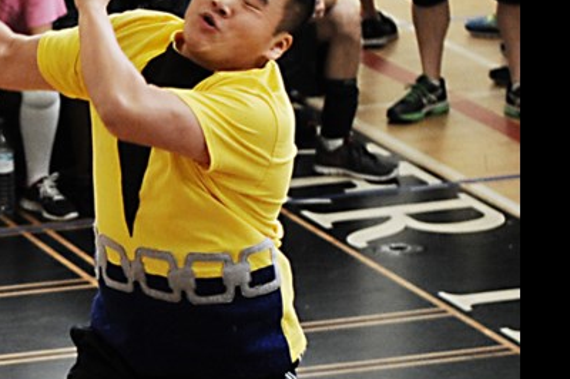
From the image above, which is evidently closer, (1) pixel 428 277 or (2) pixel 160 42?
(2) pixel 160 42

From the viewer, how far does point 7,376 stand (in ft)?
55.5

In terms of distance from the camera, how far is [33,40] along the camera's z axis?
9.91 m

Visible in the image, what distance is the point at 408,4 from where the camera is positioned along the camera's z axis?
25.9m

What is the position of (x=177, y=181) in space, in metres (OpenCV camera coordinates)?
(-0.22, -0.02, 9.81)

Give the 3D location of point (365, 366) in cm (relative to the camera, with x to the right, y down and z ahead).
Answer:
(29, 64, 1710)

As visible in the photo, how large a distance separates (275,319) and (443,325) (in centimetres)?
774

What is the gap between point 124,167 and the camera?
988cm

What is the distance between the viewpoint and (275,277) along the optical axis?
10.1 metres

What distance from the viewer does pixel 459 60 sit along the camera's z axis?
79.4 ft

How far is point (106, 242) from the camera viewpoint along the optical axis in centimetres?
1002

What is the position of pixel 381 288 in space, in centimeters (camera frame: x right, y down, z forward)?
(38, 39, 1855)

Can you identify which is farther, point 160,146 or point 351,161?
point 351,161

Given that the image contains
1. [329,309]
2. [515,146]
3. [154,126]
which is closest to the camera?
[154,126]

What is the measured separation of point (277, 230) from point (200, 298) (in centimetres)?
36

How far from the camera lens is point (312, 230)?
19729 mm

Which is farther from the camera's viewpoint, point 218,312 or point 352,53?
point 352,53

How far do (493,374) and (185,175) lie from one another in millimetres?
7269

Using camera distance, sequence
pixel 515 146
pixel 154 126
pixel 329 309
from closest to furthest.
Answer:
pixel 154 126 → pixel 329 309 → pixel 515 146

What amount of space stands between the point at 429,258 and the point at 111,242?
9212 millimetres

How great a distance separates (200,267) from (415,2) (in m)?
12.1

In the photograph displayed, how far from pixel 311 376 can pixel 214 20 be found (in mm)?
7383

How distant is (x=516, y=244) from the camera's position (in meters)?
19.5
